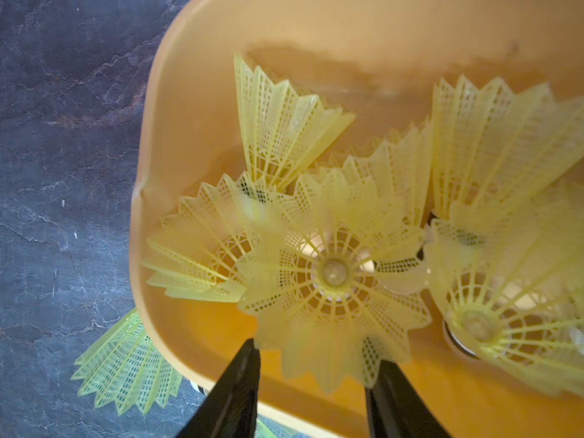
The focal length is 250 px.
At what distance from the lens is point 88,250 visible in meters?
0.23

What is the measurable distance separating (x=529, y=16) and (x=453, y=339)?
14.0cm

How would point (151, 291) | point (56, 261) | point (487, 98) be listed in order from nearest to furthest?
point (487, 98) → point (151, 291) → point (56, 261)

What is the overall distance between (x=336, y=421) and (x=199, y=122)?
5.61 inches

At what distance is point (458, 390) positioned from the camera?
0.12 m

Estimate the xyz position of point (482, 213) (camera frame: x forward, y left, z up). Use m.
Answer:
(0.098, -0.081, 0.002)

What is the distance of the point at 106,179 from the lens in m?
0.21

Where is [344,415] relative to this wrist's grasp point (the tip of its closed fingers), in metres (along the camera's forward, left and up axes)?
(0.005, -0.014, -0.026)

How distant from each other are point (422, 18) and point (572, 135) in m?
0.07

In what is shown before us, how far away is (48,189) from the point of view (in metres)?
0.24

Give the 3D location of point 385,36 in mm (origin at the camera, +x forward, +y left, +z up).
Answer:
(102, -41, 73)

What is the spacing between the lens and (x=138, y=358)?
15.8cm

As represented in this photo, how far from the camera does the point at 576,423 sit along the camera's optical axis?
0.10 meters

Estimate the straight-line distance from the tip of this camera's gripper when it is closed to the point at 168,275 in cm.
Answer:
7.8

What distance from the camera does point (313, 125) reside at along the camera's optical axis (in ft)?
0.36

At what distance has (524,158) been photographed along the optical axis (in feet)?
0.27

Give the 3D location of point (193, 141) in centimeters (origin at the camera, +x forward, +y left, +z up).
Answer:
(13.2, 5.1, 3.8)

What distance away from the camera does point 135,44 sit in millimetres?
197

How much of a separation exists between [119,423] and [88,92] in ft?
0.86

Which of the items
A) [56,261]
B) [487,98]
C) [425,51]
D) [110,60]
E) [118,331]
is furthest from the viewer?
[56,261]

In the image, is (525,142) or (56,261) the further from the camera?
(56,261)

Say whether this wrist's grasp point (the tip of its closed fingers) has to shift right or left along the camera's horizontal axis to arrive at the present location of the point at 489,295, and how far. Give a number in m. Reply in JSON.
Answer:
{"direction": "right", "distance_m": 0.082}

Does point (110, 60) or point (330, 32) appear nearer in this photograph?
point (330, 32)

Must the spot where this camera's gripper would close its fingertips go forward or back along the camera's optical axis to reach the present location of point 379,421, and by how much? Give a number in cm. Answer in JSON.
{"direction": "back", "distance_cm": 2.6}

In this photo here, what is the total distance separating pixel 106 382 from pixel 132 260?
0.08m

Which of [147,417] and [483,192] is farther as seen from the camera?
[147,417]
